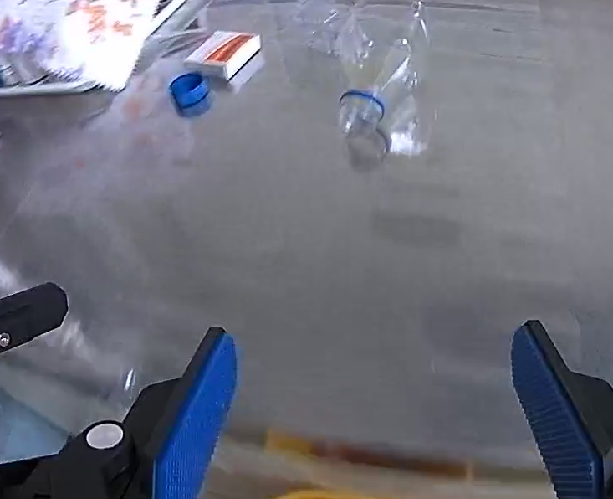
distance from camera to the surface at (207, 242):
30.6 centimeters
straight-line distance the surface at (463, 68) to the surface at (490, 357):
23.8 centimeters
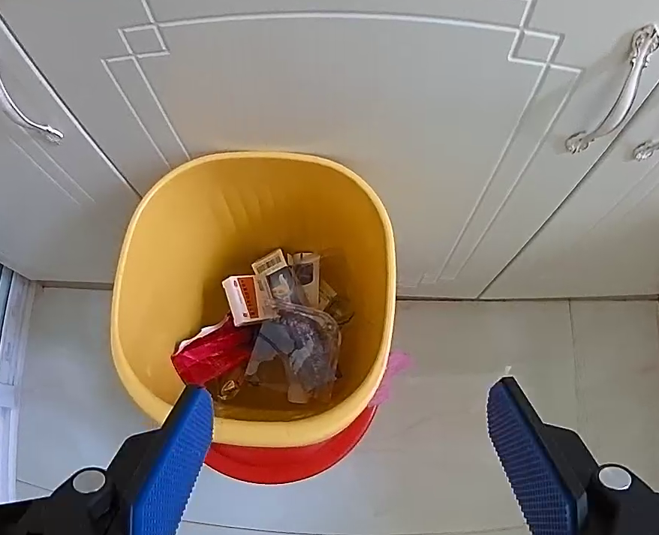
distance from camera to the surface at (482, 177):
36.9 centimeters
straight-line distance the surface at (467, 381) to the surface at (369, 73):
60.9 centimeters
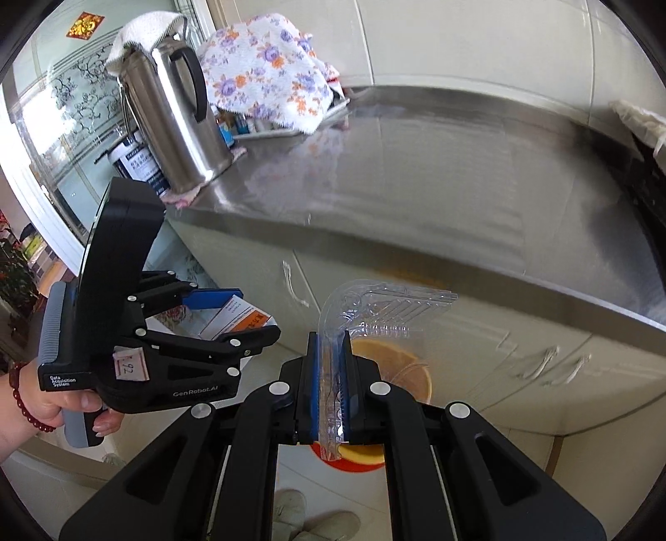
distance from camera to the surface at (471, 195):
24.9 centimeters
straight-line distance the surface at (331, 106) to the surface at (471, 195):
43.8 centimeters
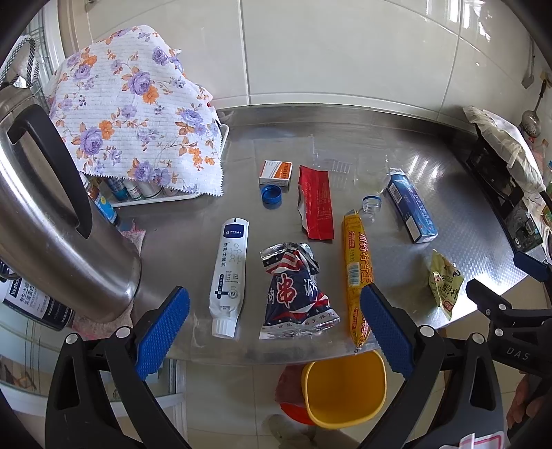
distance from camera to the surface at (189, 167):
31.1 centimeters
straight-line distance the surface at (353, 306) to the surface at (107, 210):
41.2 centimeters
